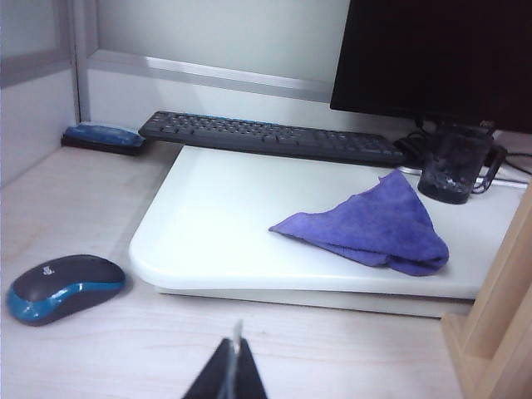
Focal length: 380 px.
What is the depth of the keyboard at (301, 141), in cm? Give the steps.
True size: about 43.0 cm
Edges: (144, 124), (402, 153)
Apparent size = sqrt((402 - 144)^2 + (153 - 124)^2) = 260 px
Depth = focal length * true size / apparent size = 380 * 43.0 / 260 = 62.8 cm
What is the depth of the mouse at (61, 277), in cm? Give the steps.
True size: about 5.1 cm
Edges: (54, 259), (74, 312)
Apparent size = sqrt((74 - 54)^2 + (312 - 259)^2) = 57 px
Depth = focal length * true size / apparent size = 380 * 5.1 / 57 = 34.0 cm
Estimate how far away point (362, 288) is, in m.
0.355
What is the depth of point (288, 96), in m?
0.715
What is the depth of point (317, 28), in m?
0.701
